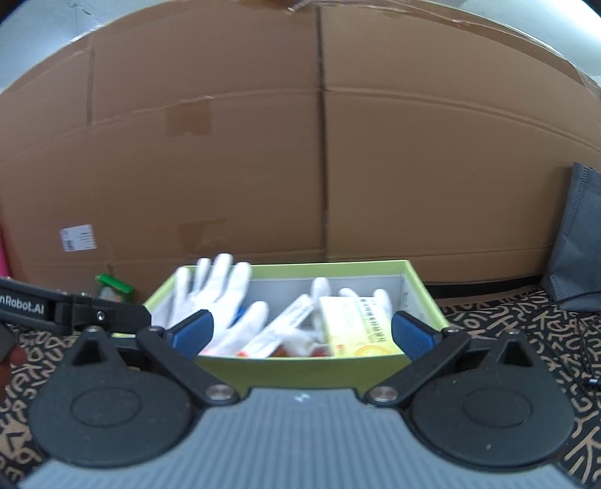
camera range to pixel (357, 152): 0.328 m.
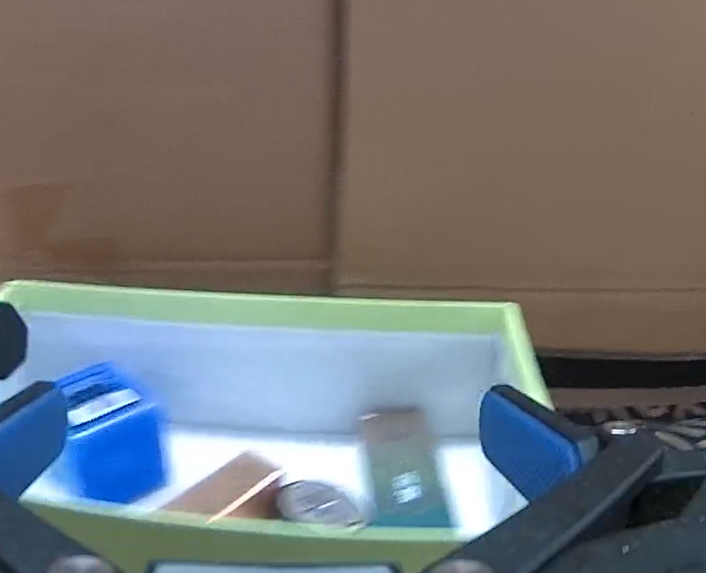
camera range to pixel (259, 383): 0.329 m.
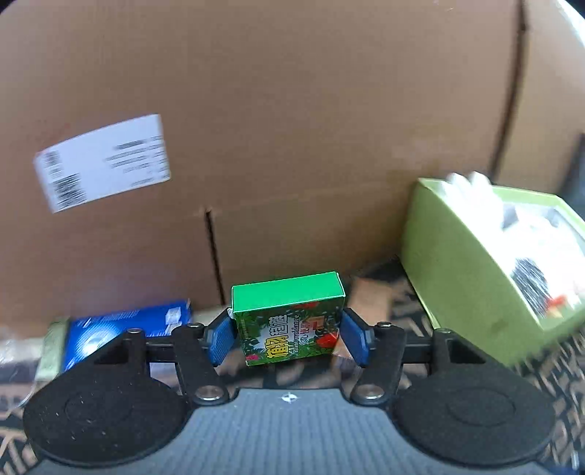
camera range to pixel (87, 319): 0.170 m.
